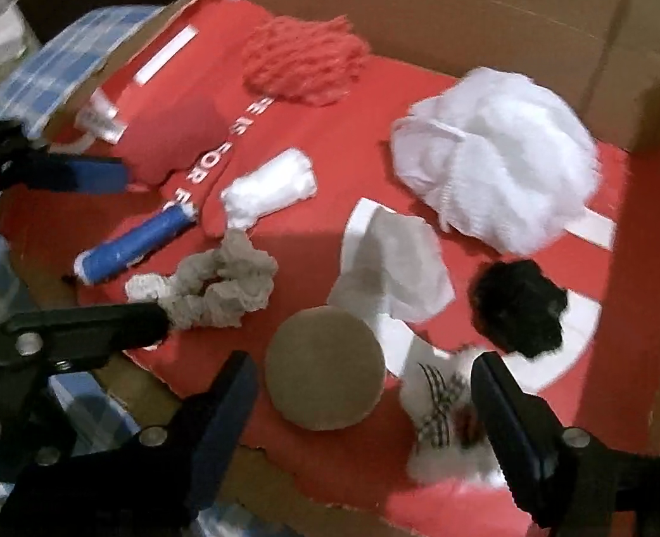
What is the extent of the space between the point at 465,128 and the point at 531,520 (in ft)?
0.575

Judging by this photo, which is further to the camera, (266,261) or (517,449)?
(266,261)

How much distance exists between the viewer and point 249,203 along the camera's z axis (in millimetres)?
191

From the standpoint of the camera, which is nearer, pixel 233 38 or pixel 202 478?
pixel 202 478

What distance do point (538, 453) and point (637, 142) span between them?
0.226 meters

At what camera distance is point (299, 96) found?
23.3 cm

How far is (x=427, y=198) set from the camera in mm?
174

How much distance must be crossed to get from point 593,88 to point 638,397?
0.575 feet

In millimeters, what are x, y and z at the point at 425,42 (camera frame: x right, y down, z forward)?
(62, -151, 225)

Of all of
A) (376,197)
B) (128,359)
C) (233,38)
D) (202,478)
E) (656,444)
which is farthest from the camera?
(233,38)

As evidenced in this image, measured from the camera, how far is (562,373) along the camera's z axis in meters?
0.153

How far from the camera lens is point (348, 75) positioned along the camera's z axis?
22.9 cm

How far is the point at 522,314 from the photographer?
0.142 meters

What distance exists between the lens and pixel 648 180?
0.178 meters

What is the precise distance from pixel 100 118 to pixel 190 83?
7.3cm

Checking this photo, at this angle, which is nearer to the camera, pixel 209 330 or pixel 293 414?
pixel 293 414

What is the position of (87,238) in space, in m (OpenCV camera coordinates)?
(-0.158, -0.018, 0.218)

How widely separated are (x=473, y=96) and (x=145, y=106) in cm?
21.2

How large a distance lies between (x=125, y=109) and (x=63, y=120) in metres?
0.047

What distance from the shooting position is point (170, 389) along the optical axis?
0.531 feet

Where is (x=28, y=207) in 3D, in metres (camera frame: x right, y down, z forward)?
(-0.197, -0.037, 0.196)

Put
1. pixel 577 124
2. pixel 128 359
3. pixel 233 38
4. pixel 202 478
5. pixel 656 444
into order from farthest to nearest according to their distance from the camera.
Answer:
pixel 233 38
pixel 128 359
pixel 577 124
pixel 656 444
pixel 202 478

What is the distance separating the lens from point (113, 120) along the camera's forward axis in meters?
0.206
